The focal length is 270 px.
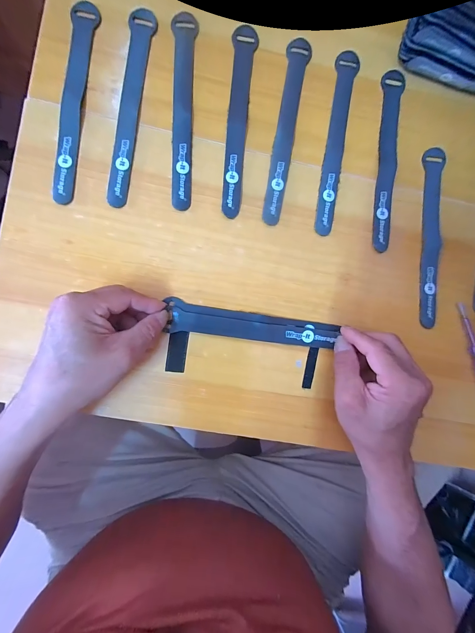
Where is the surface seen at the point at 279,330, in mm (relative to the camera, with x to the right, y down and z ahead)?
(45, 15, 287)

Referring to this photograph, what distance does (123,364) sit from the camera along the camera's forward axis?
0.220m

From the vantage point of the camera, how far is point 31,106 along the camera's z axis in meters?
0.264

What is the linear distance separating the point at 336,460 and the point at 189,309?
0.297 meters

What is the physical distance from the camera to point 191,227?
28.0cm

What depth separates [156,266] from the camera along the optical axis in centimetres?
27.8

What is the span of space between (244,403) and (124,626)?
190mm

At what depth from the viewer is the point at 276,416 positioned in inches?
11.56

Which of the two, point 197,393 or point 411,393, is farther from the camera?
point 197,393

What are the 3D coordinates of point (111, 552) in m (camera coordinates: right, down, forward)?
(-0.130, 0.244, 0.278)

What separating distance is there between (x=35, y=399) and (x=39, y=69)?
31.9cm

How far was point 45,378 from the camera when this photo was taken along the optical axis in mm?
201

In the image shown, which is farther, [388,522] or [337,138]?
[337,138]

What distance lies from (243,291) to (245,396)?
112 mm

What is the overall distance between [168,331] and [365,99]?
331mm

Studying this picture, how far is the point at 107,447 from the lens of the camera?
0.339m

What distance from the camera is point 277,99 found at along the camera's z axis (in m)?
0.287

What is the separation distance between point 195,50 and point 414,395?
1.286 feet

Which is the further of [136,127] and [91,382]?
[136,127]

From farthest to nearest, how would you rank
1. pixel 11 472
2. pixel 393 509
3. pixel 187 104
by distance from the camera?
pixel 187 104 > pixel 393 509 > pixel 11 472

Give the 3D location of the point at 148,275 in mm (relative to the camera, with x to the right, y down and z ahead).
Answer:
(-91, -42, 276)

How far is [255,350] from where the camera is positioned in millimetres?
286

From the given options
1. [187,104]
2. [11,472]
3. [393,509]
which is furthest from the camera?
[187,104]
